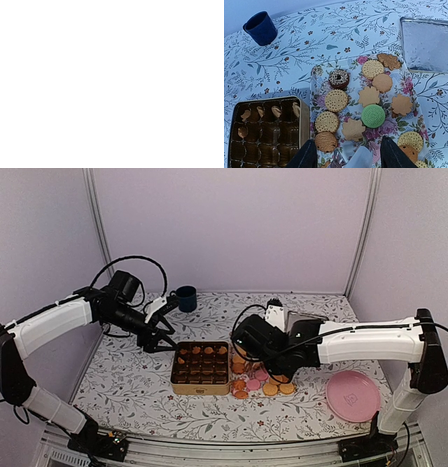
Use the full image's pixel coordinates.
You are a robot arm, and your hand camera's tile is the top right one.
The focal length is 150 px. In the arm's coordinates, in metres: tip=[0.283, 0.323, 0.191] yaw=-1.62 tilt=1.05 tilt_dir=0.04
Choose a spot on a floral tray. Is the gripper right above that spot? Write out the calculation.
Floral tray: pixel (320, 74)
Where the gripper would land: (365, 153)
Error right in the picture: about -0.091 m
Error up in the picture: about 0.178 m
Picture right, in the arm's axes = (cos(yaw), sin(yaw)) = (cos(-1.62), sin(-1.62)) = (-0.049, -0.999)
Picture up, in the arm's axes = (-sin(yaw), cos(yaw)) = (0.999, -0.049)
Move = error right * picture right + error up * picture up = -0.091 * (-0.049, -0.999) + 0.178 * (0.999, -0.049) = (0.182, 0.082) m
Goal = tip + move = (0.283, 0.323) + (0.182, 0.082) = (0.465, 0.405) m
Length of the move = sqrt(0.182^2 + 0.082^2) = 0.200 m
Lined up (within 0.02 m)? 0.200 >= 0.02, so no
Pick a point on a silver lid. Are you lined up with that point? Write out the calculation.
Silver lid: pixel (434, 44)
Where the gripper would land: (365, 153)
Error right in the picture: about 0.203 m
Error up in the picture: about 0.231 m
Picture right, in the arm's axes = (cos(yaw), sin(yaw)) = (cos(-1.62), sin(-1.62)) = (-0.049, -0.999)
Picture up, in the arm's axes = (-sin(yaw), cos(yaw)) = (0.999, -0.049)
Move = error right * picture right + error up * picture up = 0.203 * (-0.049, -0.999) + 0.231 * (0.999, -0.049) = (0.221, -0.214) m
Goal = tip + move = (0.283, 0.323) + (0.221, -0.214) = (0.504, 0.109) m
Length of the move = sqrt(0.221^2 + (-0.214)^2) = 0.308 m
Lined up (within 0.02 m)? 0.308 >= 0.02, so no
